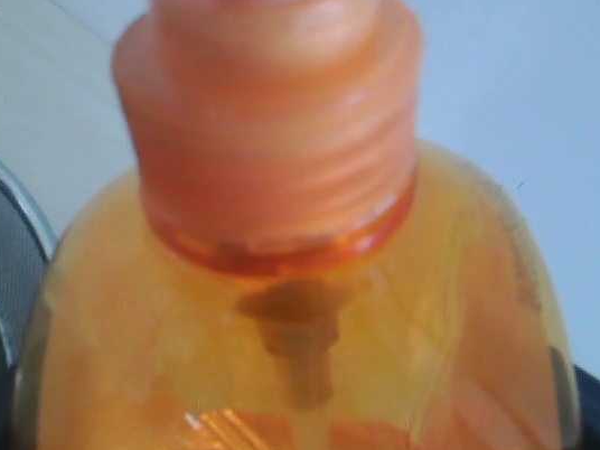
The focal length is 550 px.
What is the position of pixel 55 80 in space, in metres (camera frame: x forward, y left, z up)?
(0.290, 0.131, 0.077)

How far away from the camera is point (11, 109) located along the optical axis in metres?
0.283

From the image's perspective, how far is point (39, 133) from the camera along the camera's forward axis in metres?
0.285

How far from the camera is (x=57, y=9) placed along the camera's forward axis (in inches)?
11.64

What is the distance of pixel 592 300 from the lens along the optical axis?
0.336 m

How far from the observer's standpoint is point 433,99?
1.032 feet

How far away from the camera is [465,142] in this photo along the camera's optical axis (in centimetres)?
31.9

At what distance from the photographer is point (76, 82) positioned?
0.293m

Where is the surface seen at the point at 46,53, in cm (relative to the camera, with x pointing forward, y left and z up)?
(29.0, 13.6, 9.2)

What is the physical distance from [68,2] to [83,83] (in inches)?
1.92

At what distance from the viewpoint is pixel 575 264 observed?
0.329 metres

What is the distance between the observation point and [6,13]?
0.288m

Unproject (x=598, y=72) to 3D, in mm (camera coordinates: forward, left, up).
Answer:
(283, -152, 78)
